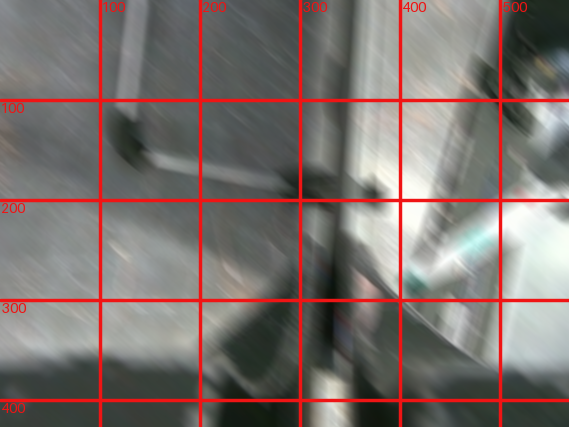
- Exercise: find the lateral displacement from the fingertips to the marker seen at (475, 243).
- 4.4 centimetres right.
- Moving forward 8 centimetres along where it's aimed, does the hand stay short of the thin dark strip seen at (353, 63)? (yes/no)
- No.
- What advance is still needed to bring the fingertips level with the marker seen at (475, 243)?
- Around 1.5 centimetres.
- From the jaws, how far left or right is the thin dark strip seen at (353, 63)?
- 0.6 centimetres right.
